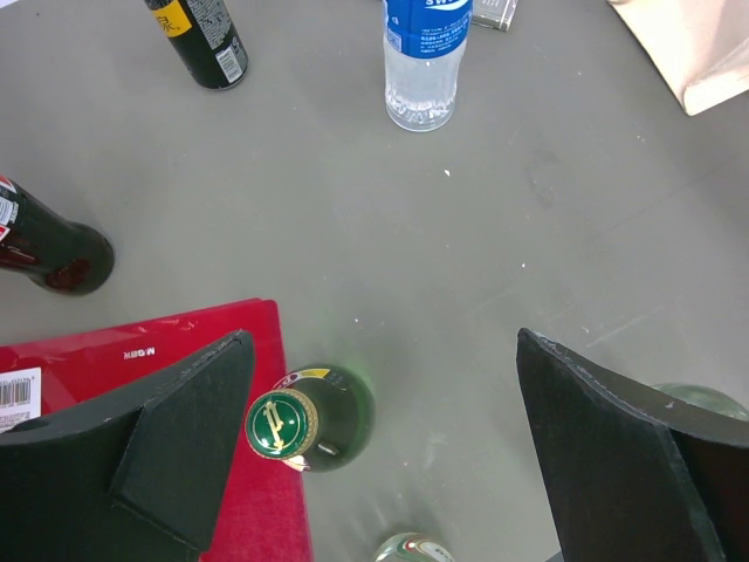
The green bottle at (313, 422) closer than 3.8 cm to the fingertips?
No.
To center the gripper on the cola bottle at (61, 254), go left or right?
Left.
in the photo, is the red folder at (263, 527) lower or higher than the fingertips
Lower.
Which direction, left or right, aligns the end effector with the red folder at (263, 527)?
Left.
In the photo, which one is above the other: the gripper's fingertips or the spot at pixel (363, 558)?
The gripper's fingertips.
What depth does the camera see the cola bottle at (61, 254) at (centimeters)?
Approx. 34.2 cm.
